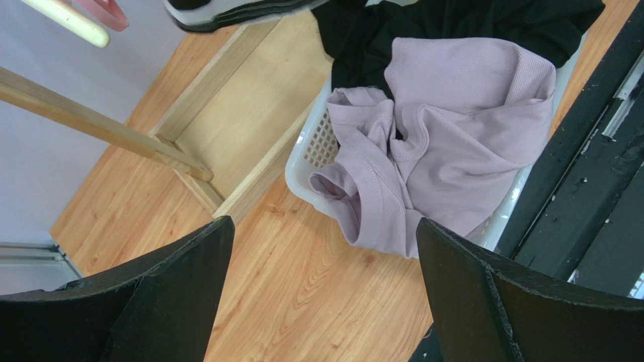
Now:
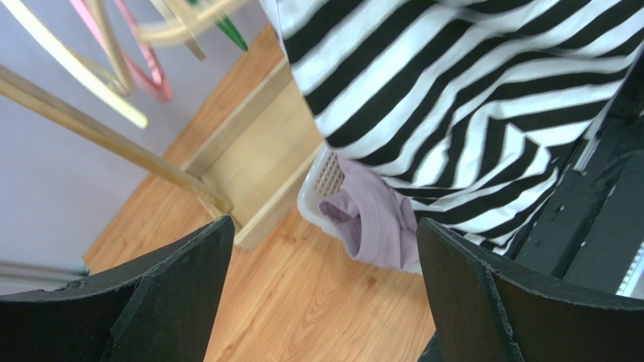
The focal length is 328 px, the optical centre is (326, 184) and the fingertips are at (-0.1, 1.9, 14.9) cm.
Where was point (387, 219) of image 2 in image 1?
[390, 198]
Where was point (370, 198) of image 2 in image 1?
[370, 173]
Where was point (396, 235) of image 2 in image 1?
[401, 216]
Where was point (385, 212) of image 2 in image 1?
[387, 190]
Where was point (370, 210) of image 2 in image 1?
[370, 189]
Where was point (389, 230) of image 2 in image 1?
[393, 211]
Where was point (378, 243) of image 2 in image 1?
[379, 226]
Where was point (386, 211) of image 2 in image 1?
[388, 189]
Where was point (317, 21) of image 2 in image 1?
out of view
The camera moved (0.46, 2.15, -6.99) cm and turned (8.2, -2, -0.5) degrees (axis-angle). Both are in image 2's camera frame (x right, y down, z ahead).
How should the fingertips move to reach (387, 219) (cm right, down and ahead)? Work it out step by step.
Same point in image 1: (390, 198)
Lens distortion: small
With the camera's turn undone = (390, 198) rotated by (-8.2, 2, 0.5) degrees = (403, 247)
Shift in y = 247 - 219 = 28 px
Pixels from centre = 247 - 184 = 63 px
Depth = (focal length * move down - pixels from centre * move ahead) / shift = (328 * 2.15 - 63 * (-6.99)) / 28 = (705.2 - (-440.37)) / 28 = 1145.57 / 28 = 40.9 cm
Right of the camera = (x - centre x) * depth / focal length = (387 - 326) * 40.9 / 328 = 7.6 cm
Down from the camera = (y - centre y) * depth / focal length = (219 - 184) * 40.9 / 328 = 4.4 cm
From the fingertips = (right, down, depth) - fingertips = (7.6, 4.4, 40.9) - (-0.1, 1.9, 14.9) = (7.7, 2.5, 26.0) cm
If I closed now, would that point be between the fingertips? no
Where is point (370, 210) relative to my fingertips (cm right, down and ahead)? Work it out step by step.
Same point in image 1: (370, 189)
Lens distortion: small
With the camera's turn undone = (370, 189) rotated by (-8.2, 2, 0.5) degrees = (382, 237)
Shift in y = 237 - 210 = 27 px
Pixels from centre = 237 - 184 = 53 px
Depth = (focal length * move down - pixels from centre * move ahead) / shift = (328 * 2.15 - 53 * (-6.99)) / 27 = (705.2 - (-370.47)) / 27 = 1075.67 / 27 = 39.8 cm
Right of the camera = (x - centre x) * depth / focal length = (370 - 326) * 39.8 / 328 = 5.3 cm
Down from the camera = (y - centre y) * depth / focal length = (210 - 184) * 39.8 / 328 = 3.2 cm
From the fingertips = (right, down, depth) - fingertips = (5.3, 3.2, 39.8) - (-0.1, 1.9, 14.9) = (5.4, 1.3, 24.9) cm
If I closed now, would that point be between the fingertips? no
